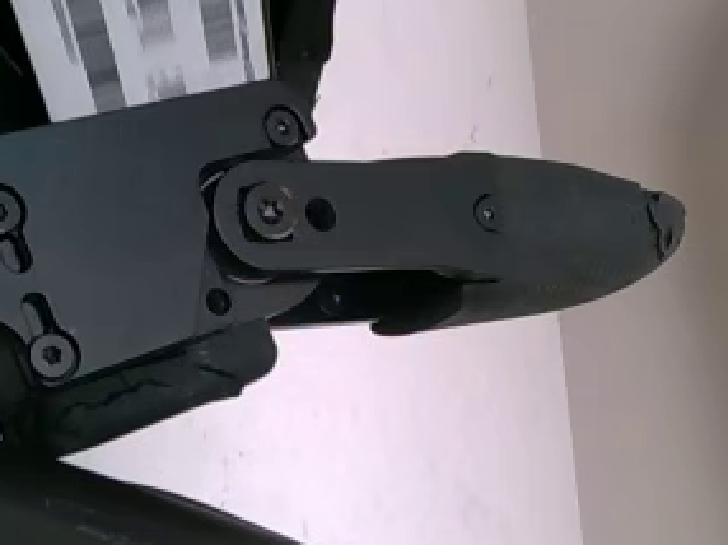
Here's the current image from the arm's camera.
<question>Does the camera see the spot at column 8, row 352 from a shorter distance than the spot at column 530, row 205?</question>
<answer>yes</answer>
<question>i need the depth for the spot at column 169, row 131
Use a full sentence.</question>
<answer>The spot at column 169, row 131 appears at a camera distance of 82mm.</answer>
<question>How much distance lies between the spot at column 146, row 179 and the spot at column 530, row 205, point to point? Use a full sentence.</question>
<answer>The 3D distance between the spot at column 146, row 179 and the spot at column 530, row 205 comes to 40mm.</answer>
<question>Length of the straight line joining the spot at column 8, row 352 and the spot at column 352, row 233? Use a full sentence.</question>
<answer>Measured in 3D, the distance from the spot at column 8, row 352 to the spot at column 352, row 233 is 31mm.</answer>
